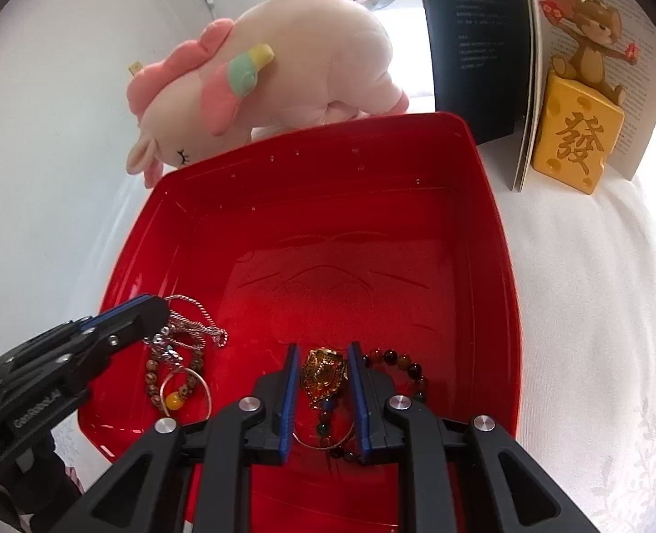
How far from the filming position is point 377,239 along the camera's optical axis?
0.623ft

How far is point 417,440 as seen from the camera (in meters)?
0.059

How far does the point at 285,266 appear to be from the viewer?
0.203 meters

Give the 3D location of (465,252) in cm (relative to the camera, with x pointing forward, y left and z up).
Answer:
(15.9, -8.6, 1.0)

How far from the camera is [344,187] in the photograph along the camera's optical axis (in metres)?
0.208

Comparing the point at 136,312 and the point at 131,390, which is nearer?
the point at 136,312

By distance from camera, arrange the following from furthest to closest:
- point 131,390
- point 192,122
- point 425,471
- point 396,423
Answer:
point 192,122
point 131,390
point 396,423
point 425,471

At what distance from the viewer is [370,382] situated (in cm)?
9.0

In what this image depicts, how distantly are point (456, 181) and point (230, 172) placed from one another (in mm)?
171

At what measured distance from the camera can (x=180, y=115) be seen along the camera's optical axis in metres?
0.201

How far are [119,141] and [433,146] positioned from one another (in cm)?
129.4

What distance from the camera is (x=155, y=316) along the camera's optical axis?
128mm

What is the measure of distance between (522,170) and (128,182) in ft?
2.001

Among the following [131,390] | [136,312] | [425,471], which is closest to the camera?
[425,471]

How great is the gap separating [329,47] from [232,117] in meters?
0.102

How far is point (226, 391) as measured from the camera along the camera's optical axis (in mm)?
167

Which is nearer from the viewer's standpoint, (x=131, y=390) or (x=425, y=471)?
(x=425, y=471)

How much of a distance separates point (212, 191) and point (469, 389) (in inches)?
9.68

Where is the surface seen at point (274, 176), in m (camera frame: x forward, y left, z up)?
(0.207, 0.042, 0.071)

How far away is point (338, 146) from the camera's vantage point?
0.574 ft

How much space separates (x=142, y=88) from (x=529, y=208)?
0.353m

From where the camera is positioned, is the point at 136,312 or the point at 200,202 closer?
the point at 136,312

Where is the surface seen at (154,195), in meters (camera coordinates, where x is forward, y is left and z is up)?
(0.207, 0.153, 0.065)
